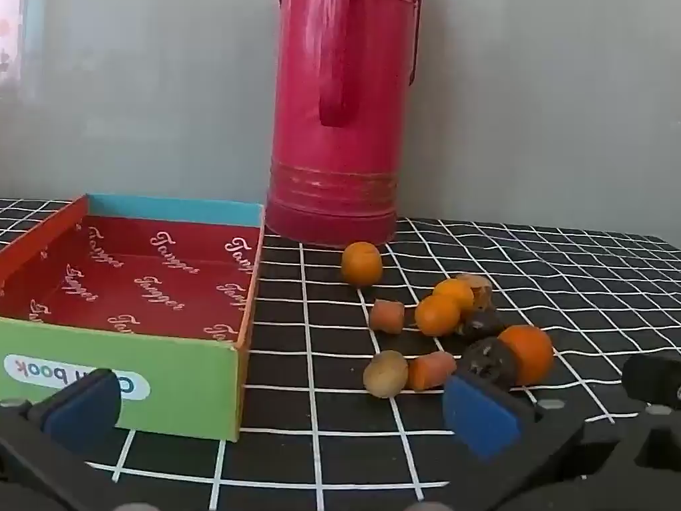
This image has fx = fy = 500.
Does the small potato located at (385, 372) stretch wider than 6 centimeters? no
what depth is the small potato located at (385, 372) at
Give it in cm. 26.8 centimeters
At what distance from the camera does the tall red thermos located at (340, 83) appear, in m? 0.427 meters
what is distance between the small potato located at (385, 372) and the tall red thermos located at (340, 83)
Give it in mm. 271 millimeters
